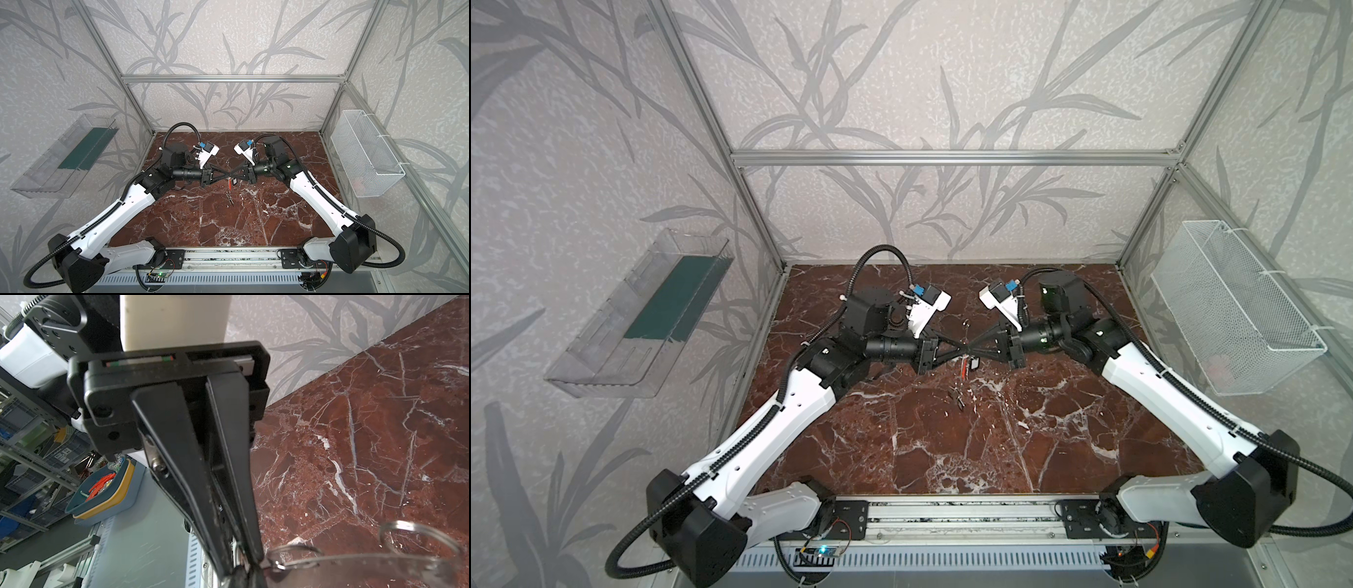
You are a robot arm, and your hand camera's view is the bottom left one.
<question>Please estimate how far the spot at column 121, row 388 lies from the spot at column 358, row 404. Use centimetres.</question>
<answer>The real-world distance between the spot at column 121, row 388 and the spot at column 358, row 404 is approximately 52.4 centimetres.</answer>
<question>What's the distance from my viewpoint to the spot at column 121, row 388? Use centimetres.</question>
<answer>The spot at column 121, row 388 appears at a camera distance of 10.0 centimetres.</answer>
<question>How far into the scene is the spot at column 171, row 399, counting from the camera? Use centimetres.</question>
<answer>In this image, the depth of the spot at column 171, row 399 is roughly 10.2 centimetres.</answer>
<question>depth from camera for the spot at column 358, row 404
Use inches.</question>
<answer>Seen from the camera, the spot at column 358, row 404 lies at a depth of 20.0 inches.</answer>
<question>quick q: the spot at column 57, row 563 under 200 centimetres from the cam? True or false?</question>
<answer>true</answer>
